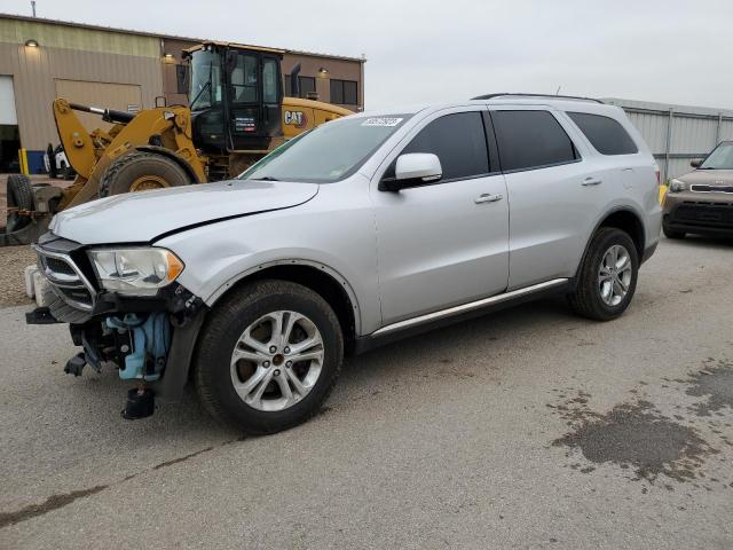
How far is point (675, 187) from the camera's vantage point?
32.6 ft

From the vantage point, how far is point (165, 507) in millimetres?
2705

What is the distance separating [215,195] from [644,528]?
8.81 ft

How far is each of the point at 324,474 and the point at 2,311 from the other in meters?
4.50

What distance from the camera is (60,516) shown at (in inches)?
104

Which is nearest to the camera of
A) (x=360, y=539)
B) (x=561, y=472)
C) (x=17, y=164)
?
(x=360, y=539)

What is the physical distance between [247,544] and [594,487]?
5.13 feet

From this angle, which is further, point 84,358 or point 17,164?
point 17,164

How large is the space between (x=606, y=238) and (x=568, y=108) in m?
1.14

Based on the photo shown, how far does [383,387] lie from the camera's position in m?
4.00

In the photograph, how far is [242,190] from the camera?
3660 mm

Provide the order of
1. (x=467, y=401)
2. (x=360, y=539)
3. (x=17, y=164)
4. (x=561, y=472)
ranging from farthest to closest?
1. (x=17, y=164)
2. (x=467, y=401)
3. (x=561, y=472)
4. (x=360, y=539)

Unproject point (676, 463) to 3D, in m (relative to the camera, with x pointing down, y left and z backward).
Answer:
(0.92, -1.52, -3.02)

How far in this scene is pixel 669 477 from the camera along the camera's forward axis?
289 cm

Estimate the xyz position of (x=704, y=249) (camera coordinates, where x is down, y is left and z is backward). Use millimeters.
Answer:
(-397, -5209, -9469)

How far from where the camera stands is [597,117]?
17.7ft

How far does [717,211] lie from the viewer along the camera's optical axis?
9273 mm

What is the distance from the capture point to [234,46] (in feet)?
33.6

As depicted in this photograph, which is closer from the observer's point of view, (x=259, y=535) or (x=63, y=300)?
(x=259, y=535)

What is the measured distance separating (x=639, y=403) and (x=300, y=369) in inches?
80.7

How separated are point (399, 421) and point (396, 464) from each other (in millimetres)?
492

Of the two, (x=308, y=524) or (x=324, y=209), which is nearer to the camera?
(x=308, y=524)

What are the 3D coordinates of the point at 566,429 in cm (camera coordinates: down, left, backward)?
(85, -110, -338)
